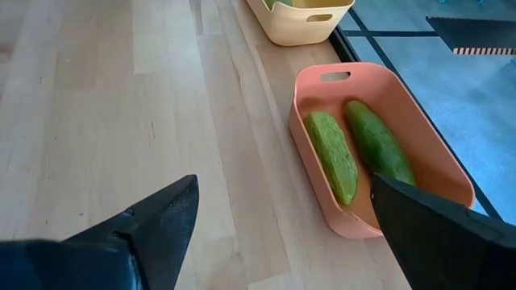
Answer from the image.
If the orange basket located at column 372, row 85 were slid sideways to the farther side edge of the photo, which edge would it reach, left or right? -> left
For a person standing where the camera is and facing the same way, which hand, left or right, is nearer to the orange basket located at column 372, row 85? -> right
